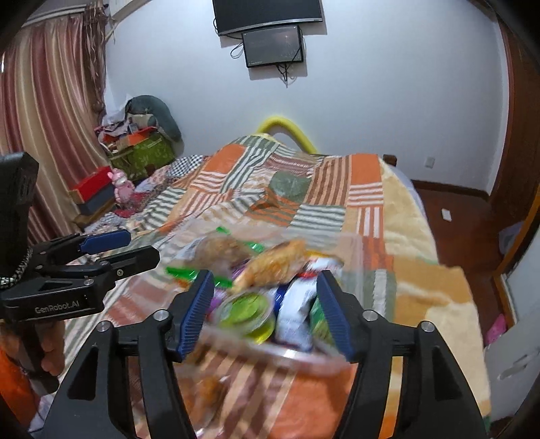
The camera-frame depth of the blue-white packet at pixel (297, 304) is 7.7 in.
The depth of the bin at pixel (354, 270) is 8.4 in.
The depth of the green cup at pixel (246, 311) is 6.9 in.
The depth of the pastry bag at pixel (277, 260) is 8.4 in.
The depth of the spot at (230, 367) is 7.5 in.
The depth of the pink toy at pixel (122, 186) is 37.5 in.
